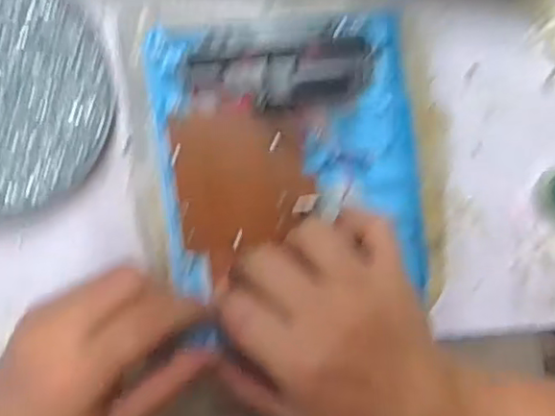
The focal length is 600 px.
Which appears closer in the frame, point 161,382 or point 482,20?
point 161,382

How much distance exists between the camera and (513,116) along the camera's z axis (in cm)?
36.5

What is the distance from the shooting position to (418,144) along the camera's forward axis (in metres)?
0.32

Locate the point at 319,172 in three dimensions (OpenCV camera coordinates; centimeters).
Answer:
(2.3, -1.9, 32.0)

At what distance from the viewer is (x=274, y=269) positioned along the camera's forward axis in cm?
28.3

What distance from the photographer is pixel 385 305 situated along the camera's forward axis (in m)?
0.28

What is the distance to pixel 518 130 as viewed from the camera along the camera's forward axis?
1.202 feet

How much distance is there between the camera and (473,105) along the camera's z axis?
0.36 metres

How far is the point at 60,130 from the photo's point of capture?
0.33 metres

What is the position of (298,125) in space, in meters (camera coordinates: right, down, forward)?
(0.011, -0.044, 0.316)

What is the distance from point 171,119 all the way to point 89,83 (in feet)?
0.20

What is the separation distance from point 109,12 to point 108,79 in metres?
0.04

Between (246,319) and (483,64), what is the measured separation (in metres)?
0.21

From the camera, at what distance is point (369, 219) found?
0.965 ft

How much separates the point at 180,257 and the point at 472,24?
21.7 cm

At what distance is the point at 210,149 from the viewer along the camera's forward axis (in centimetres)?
31.4

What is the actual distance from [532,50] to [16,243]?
323 millimetres

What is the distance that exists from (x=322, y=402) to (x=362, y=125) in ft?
0.46

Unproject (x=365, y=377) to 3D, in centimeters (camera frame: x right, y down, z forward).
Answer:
(4.0, 7.6, 27.2)
